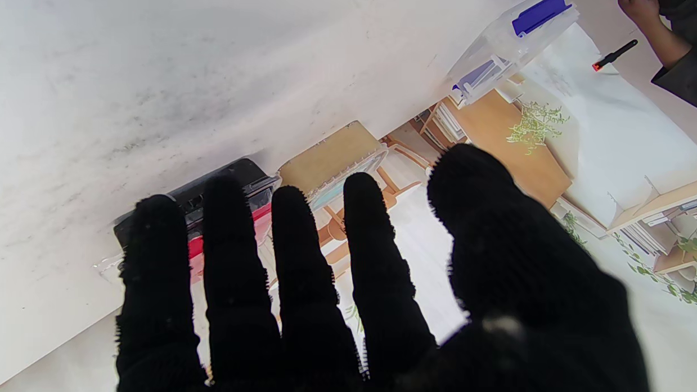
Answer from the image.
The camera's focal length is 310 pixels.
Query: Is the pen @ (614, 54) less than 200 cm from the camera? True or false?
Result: true
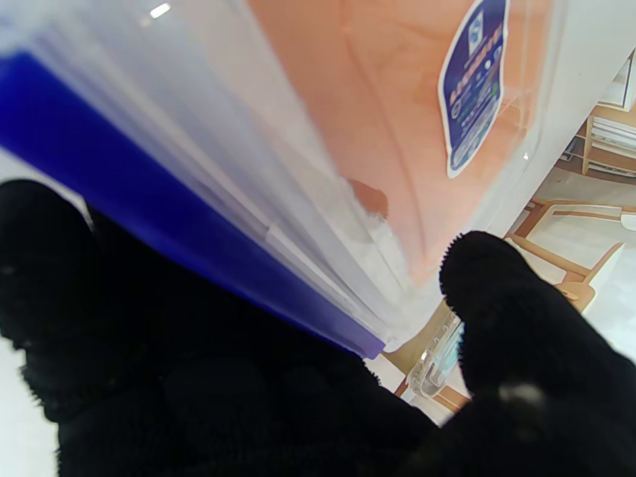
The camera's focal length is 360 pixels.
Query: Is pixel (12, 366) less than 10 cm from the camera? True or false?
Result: false
